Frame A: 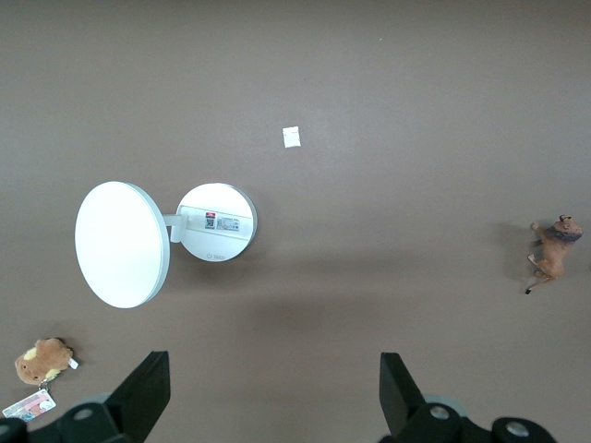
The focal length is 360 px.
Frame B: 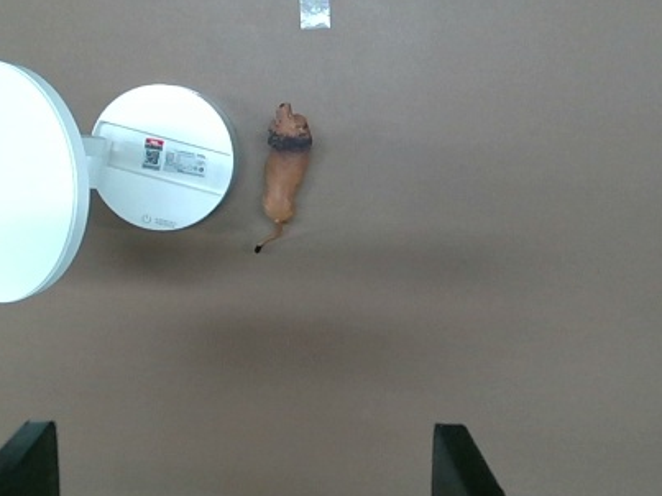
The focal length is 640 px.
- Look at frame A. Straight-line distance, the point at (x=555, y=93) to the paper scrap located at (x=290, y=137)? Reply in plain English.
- ~39.7 cm
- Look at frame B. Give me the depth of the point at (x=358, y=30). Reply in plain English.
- Looks like 51.0 cm.
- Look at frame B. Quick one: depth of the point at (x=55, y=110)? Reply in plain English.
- Depth: 27.5 cm.
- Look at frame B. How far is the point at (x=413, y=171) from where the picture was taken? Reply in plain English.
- 53.6 cm or so.
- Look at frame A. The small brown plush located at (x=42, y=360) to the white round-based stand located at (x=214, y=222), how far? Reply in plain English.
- It's about 35.5 cm.
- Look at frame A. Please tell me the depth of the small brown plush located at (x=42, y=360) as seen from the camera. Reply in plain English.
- Approximately 56.2 cm.
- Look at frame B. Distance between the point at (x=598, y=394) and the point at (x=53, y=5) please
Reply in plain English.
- I'd say 57.3 cm.
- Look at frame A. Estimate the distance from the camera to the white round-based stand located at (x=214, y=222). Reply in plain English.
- Roughly 53.5 cm.
